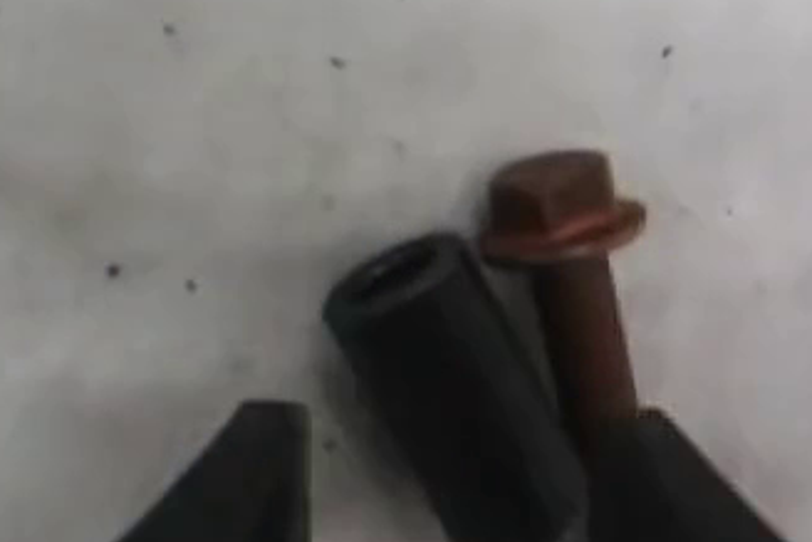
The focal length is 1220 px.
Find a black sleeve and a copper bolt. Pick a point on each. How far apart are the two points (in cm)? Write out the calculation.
Black sleeve: at (459, 402), depth ≈ 13.0 cm
Copper bolt: at (570, 275), depth ≈ 14.3 cm
Offset across the image ≈ 1.8 cm
Depth offset = 14.3 − 13.0 = 1.3 cm
Straight-line distance = √(offset across the image² + depth offset²) = √(1.8² + 1.3²) = 2.2 cm
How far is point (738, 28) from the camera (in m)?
0.17
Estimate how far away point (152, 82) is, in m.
0.13
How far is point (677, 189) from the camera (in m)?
0.16
